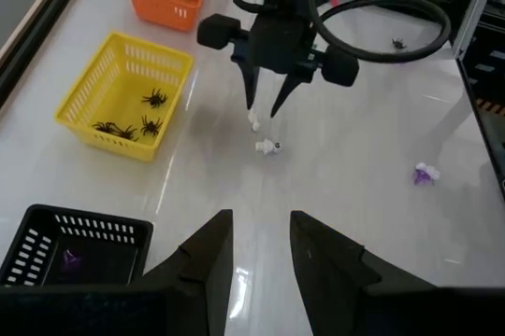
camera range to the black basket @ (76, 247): 306mm
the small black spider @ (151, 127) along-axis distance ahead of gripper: 286mm
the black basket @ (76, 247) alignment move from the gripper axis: Left: 173mm; down: 123mm
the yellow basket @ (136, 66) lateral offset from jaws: Left: 148mm
